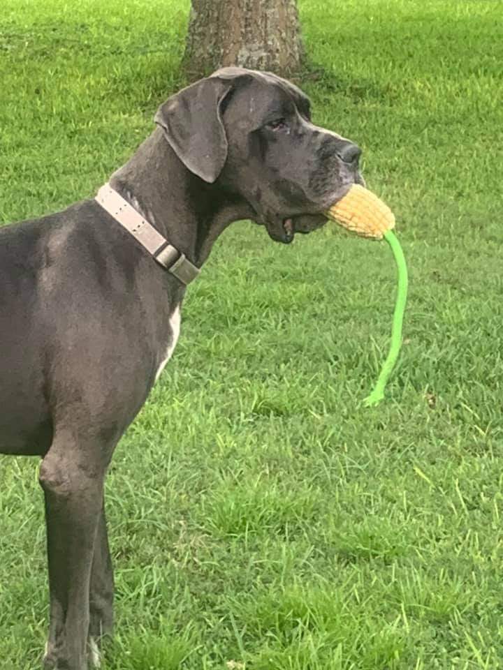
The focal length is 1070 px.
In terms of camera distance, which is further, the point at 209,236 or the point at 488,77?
the point at 488,77

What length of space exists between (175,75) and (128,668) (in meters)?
8.63

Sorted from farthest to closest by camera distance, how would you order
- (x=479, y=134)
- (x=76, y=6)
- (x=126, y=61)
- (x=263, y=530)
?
1. (x=76, y=6)
2. (x=126, y=61)
3. (x=479, y=134)
4. (x=263, y=530)

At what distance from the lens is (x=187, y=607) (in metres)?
3.72

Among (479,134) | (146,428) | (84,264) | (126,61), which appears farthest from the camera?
(126,61)

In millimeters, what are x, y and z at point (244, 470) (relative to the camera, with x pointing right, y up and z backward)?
(-31, -571, -4500)

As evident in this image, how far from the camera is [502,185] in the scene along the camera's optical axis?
8766 mm

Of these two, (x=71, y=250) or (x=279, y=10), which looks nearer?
(x=71, y=250)

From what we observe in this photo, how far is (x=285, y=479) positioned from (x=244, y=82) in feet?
6.28

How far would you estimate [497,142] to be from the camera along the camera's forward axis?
9852 millimetres

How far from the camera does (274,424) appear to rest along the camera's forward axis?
4914mm

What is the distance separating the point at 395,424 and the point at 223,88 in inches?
90.4

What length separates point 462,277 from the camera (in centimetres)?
681

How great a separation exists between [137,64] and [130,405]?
31.1 feet

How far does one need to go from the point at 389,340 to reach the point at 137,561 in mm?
2228

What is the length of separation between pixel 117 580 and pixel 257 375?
178cm

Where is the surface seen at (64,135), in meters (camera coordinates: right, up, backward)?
(-1.74, 1.86, -9.95)

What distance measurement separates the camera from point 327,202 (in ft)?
10.1

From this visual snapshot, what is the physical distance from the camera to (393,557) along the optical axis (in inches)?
155

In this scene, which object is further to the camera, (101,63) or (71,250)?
(101,63)

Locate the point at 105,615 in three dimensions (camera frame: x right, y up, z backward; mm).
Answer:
(-480, -928, -3531)

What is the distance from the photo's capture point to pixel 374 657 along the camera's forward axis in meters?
3.42

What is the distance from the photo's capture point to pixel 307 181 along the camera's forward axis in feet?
10.0
